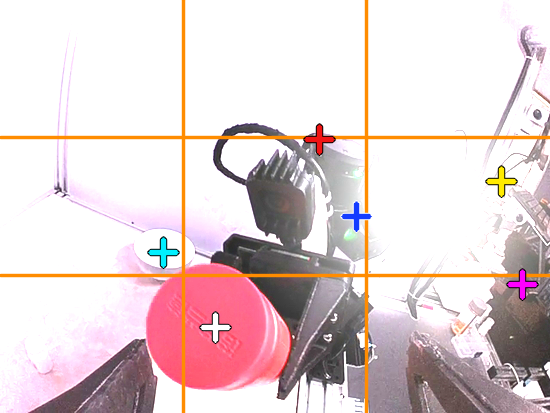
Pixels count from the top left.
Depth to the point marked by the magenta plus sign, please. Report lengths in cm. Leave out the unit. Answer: 241.5
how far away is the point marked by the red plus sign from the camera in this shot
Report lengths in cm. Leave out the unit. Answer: 25.5
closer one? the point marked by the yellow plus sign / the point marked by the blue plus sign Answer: point marked by the blue plus sign
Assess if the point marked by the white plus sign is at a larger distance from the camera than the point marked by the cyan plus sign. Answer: no
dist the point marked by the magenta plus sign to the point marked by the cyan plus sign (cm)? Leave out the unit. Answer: 347.3
